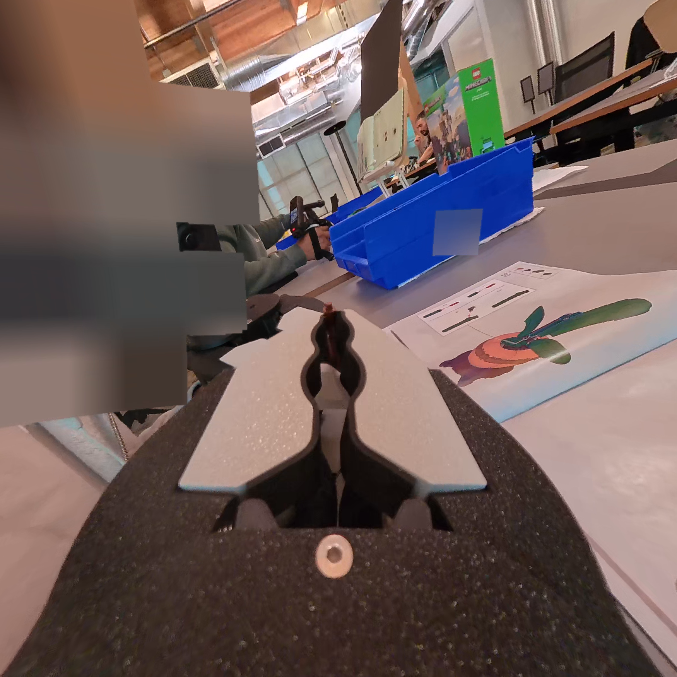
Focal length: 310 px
Of pixel (106, 443) and pixel (260, 236), nearest the camera position is pixel (106, 443).
Looking through the camera, pixel (544, 48) is about 453.8 cm away.
The segment joining pixel (333, 264) and pixel (544, 48) has a length of 615.4 cm.
Along the camera's viewing axis, pixel (277, 449) is 7.0 cm out.
Relative to the camera, pixel (333, 264) sits at a depth of 85.9 cm.
Out of pixel (607, 270) and pixel (309, 310), the one further from the camera is pixel (607, 270).
